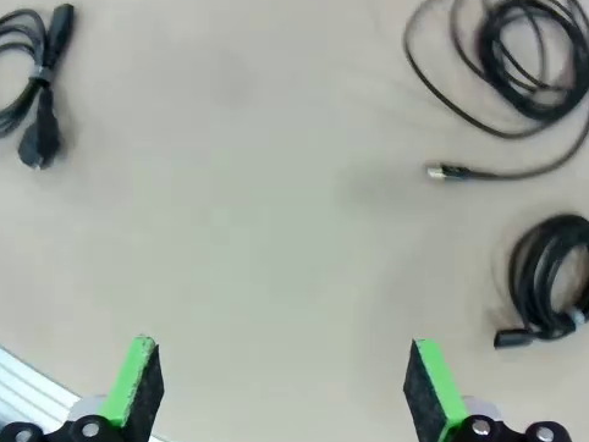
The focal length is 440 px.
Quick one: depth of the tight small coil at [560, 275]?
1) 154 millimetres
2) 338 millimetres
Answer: 2
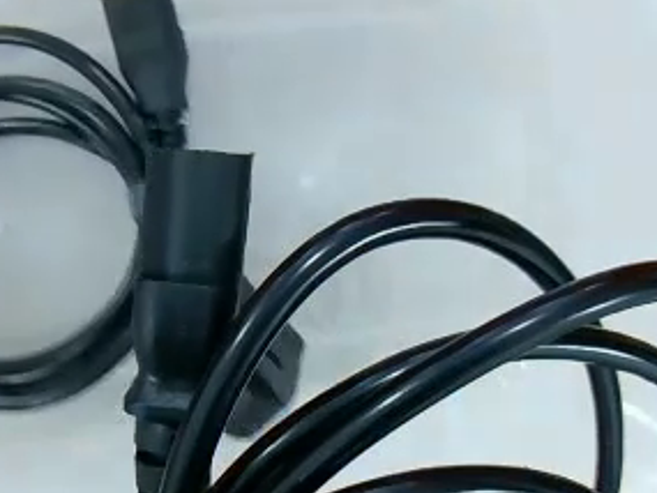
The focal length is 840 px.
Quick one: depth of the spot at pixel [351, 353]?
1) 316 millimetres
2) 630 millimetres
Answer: 1
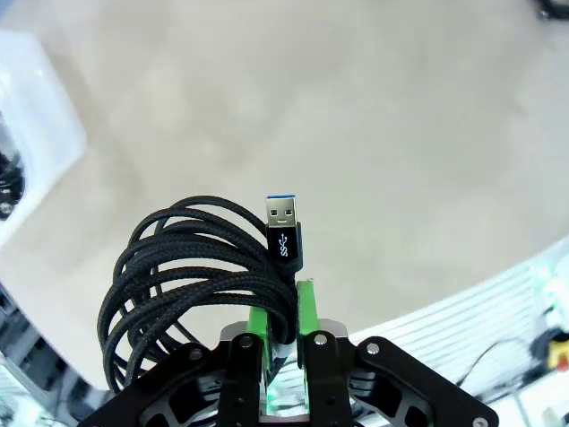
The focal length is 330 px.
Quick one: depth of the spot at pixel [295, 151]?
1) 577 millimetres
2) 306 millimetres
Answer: 2
